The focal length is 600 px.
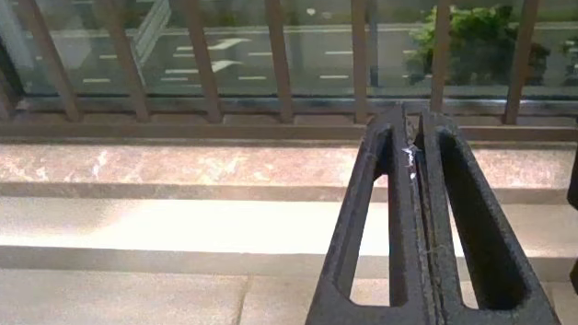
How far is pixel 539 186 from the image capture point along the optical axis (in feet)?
3.08

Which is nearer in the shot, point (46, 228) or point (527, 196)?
point (527, 196)

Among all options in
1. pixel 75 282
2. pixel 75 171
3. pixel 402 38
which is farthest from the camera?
pixel 75 282

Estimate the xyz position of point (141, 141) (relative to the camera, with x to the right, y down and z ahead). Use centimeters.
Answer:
(-25.5, -3.9, 110.2)

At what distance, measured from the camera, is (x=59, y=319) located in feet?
3.93

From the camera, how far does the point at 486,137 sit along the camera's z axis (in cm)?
98.3

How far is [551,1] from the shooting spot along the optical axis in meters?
0.85

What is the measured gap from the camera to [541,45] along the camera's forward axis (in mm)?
908

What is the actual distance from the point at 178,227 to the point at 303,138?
30.3 cm

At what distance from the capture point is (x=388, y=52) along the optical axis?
0.96m

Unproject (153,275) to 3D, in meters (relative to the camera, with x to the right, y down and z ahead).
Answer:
(-0.264, 0.223, 1.242)

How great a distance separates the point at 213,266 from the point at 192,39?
46.4 cm

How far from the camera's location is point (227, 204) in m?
1.11

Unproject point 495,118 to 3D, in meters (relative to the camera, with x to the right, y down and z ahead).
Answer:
(0.350, -0.076, 0.989)

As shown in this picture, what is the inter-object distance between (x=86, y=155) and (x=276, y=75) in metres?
0.38

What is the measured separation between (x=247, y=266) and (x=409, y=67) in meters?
0.50

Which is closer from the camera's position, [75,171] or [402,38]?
[402,38]

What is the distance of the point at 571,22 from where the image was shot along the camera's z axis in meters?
0.87

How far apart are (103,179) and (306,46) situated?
0.41 meters

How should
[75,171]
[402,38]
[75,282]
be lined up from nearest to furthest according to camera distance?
[402,38], [75,171], [75,282]

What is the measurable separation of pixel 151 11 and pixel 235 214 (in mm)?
382

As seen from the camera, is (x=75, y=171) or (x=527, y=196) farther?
(x=75, y=171)

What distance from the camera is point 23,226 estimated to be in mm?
1218
